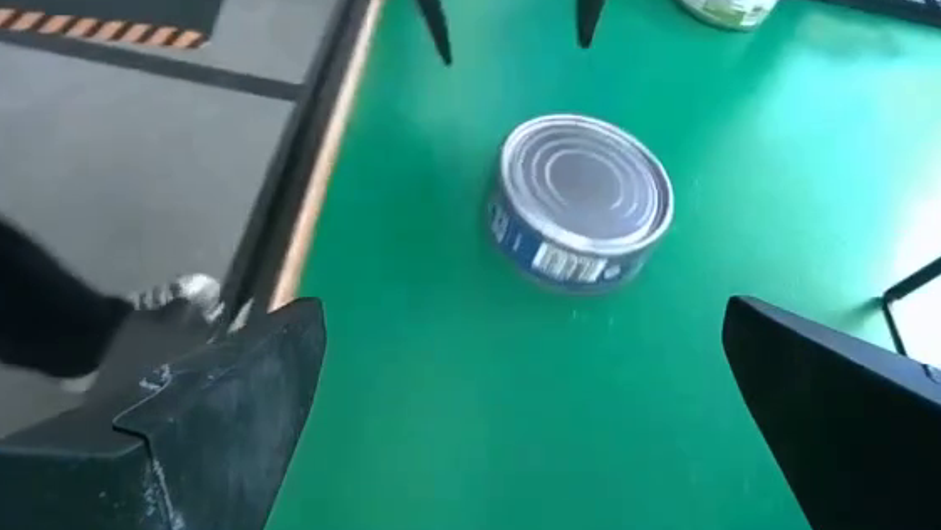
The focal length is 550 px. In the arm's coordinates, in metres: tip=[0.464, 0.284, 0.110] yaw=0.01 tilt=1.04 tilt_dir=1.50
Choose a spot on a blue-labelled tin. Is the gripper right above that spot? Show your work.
Blue-labelled tin: at (582, 200)
Going straight down, the gripper lands at: (469, 482)
Error right in the image ≈ 0.041 m
Error up in the image ≈ 0.108 m
Image right, in the arm's axes = (cos(yaw), sin(yaw)) = (cos(0.01), sin(0.01)) = (1.000, 0.010)
Image up, in the arm's axes = (-sin(yaw), cos(yaw)) = (-0.010, 1.000)
Move = error right × image right + error up × image up = 0.041 × (1.000, 0.010) + 0.108 × (-0.010, 1.000) = (0.040, 0.108) m
Target = tip + move = (0.464, 0.284) + (0.040, 0.108) = (0.504, 0.392) m
Length of the move = √(0.040² + 0.108²) = 0.115 m
Lined up (within 0.02 m)? 0.115 ≥ 0.02, so no
